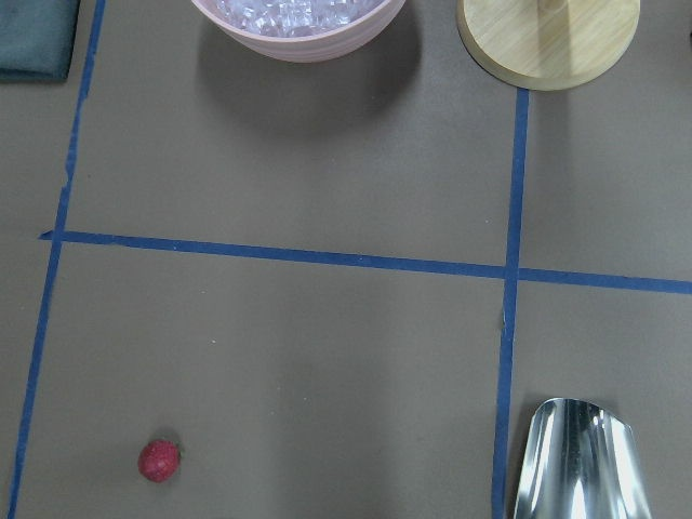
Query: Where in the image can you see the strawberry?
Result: <158, 461>
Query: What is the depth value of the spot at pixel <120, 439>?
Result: 42.1 cm
